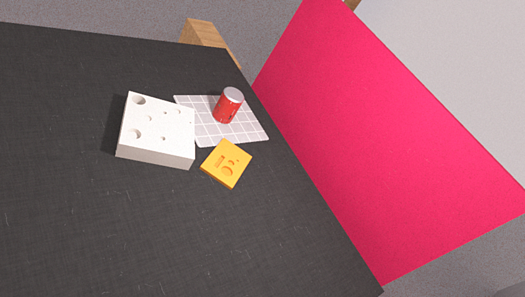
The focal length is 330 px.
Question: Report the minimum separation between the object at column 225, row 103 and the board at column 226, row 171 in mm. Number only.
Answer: 70

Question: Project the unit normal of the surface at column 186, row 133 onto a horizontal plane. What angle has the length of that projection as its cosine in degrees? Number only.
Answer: 90

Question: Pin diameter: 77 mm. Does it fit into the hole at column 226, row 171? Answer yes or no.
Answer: No

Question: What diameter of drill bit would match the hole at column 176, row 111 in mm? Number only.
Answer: 24

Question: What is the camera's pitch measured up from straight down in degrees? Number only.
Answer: 51

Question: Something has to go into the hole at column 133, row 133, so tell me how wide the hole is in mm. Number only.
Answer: 38

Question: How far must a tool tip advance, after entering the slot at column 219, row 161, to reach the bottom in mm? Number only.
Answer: 10

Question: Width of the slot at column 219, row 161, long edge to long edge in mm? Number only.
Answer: 13

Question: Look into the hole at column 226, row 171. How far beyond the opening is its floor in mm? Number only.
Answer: 10

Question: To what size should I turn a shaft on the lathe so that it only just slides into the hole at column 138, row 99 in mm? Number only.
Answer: 40

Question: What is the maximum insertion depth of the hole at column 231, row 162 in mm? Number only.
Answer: 9

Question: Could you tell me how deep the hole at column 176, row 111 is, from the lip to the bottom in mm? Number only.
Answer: 8

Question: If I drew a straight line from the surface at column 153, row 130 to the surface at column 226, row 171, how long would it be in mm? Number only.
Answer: 243

